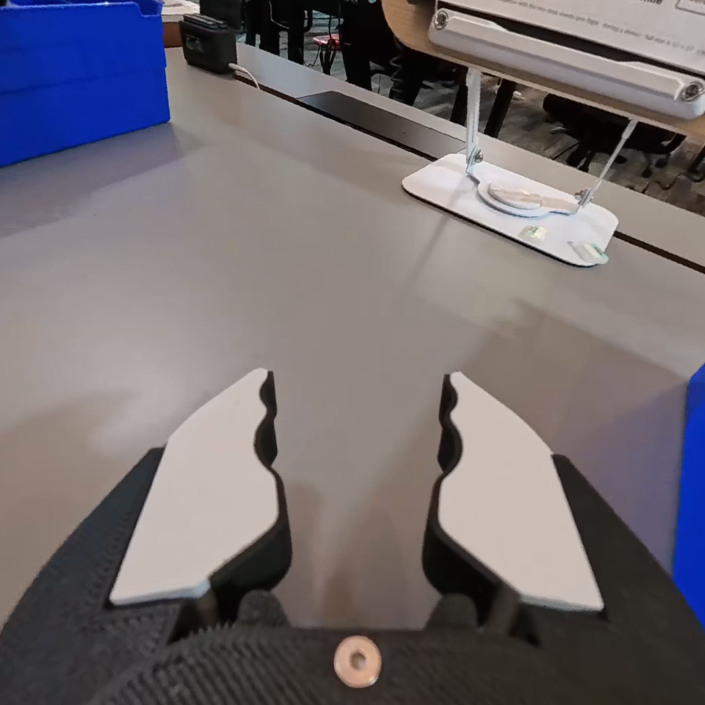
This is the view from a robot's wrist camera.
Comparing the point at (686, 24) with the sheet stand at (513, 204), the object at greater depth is the sheet stand at (513, 204).
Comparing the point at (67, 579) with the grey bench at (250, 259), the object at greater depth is the grey bench at (250, 259).
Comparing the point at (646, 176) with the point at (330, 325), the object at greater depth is the point at (646, 176).
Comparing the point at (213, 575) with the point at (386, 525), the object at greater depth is the point at (386, 525).
